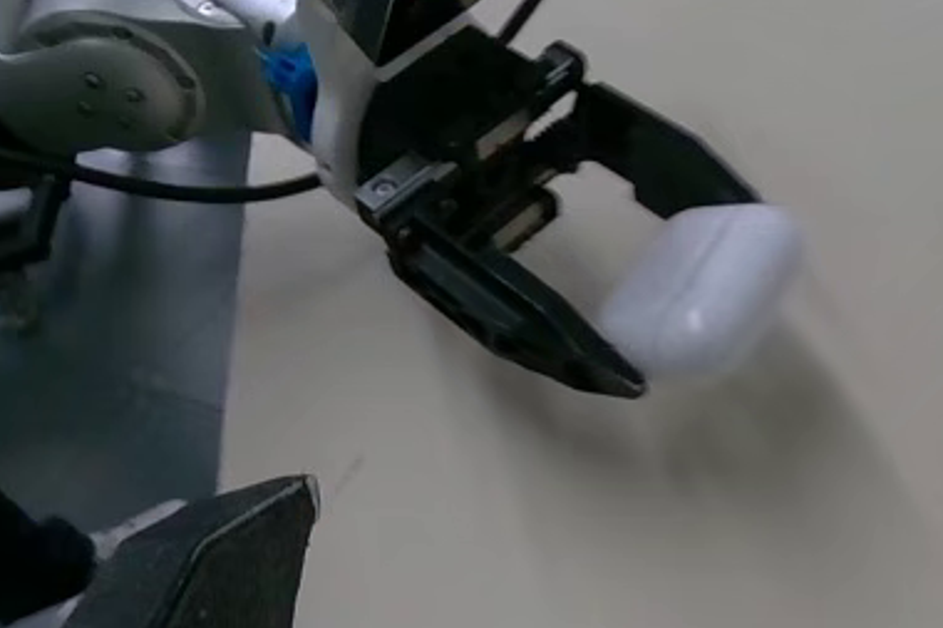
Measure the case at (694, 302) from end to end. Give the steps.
True size ≈ 5.5 cm
Edge pixels: (640, 371), (772, 207)
Size in pixels = √((772 − 640)² + (371 − 207)²) = 211 px
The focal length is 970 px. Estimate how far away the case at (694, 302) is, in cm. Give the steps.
Distance = focal length × true size / size in pixels = 970 × 5.5 / 211 = 25.3 cm
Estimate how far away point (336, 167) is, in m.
0.27
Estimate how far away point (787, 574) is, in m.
0.24
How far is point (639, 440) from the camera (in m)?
0.28
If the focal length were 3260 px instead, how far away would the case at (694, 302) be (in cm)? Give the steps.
Distance = focal length × true size / size in pixels = 3260 × 5.5 / 211 = 85.0 cm
